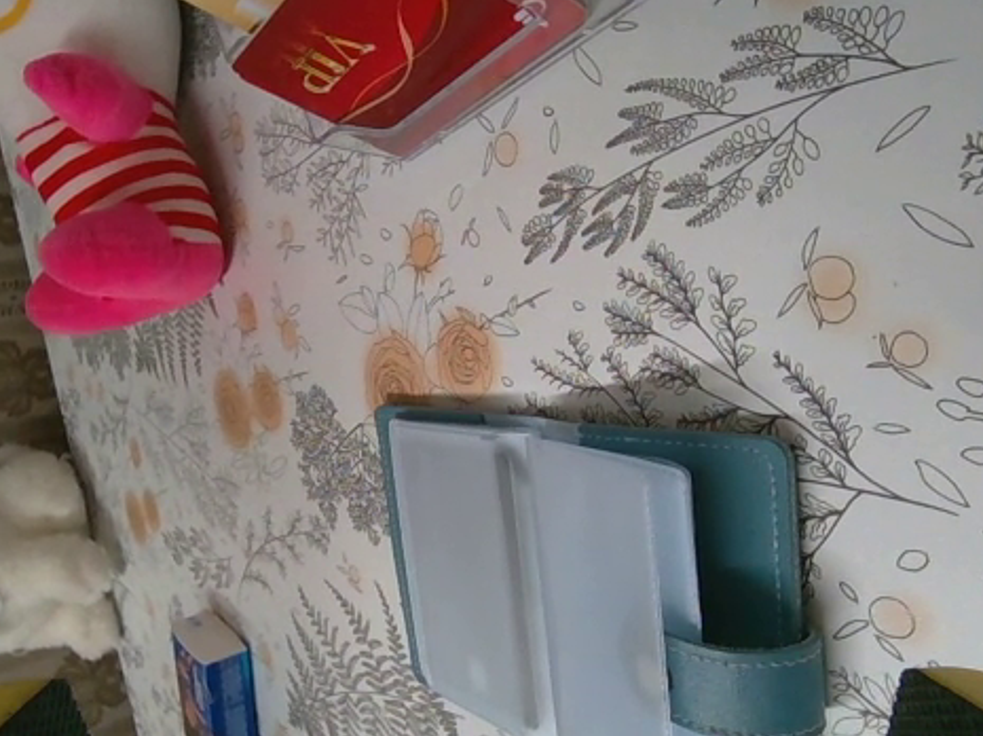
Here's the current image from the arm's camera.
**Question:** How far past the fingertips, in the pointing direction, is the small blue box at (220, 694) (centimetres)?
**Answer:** 26.1cm.

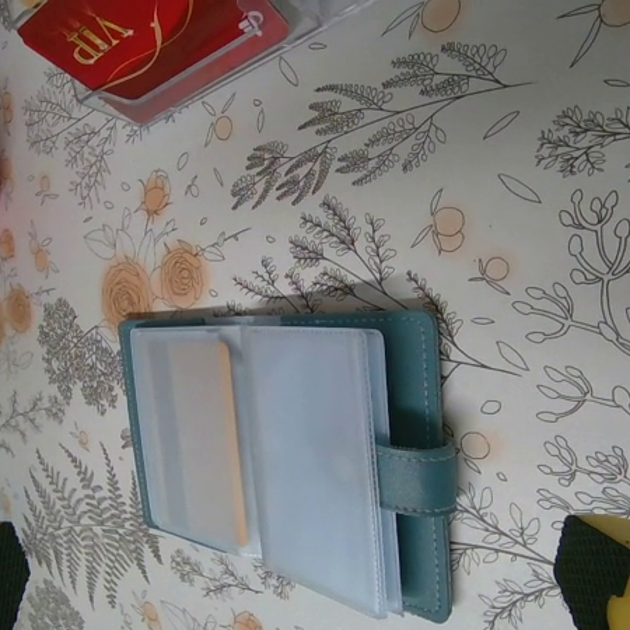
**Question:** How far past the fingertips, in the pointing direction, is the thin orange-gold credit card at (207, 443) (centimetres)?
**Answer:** 11.8cm.

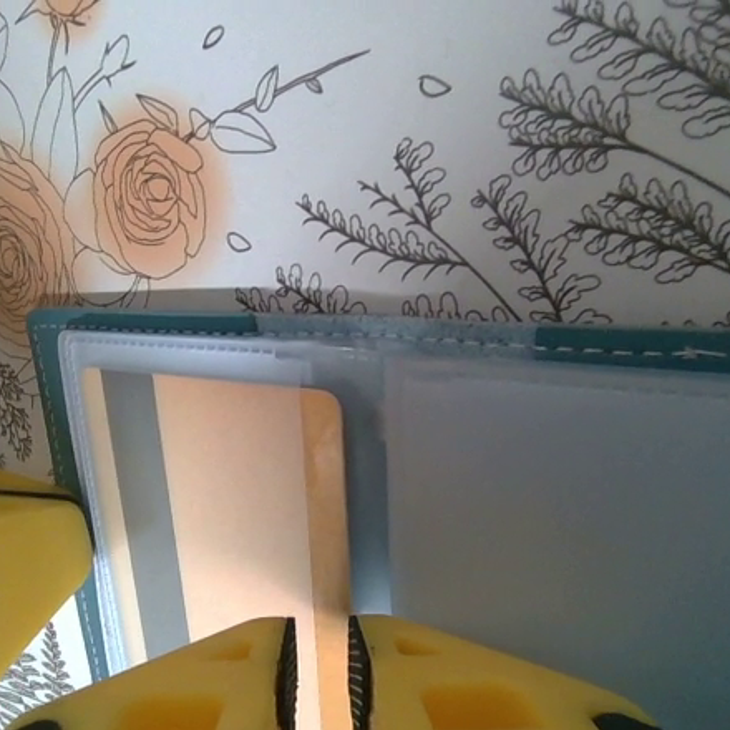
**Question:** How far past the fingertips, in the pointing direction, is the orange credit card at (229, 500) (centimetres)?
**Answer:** 1.5cm.

